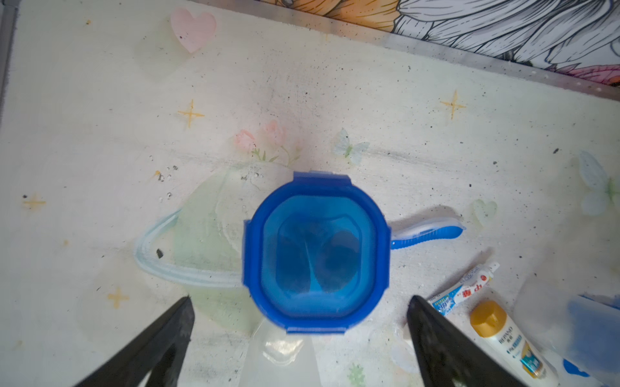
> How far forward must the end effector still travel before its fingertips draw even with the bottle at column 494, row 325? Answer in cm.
10.3
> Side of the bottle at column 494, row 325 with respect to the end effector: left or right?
right
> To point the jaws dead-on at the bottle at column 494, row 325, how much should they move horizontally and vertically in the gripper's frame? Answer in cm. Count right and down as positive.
23.4, 17.4
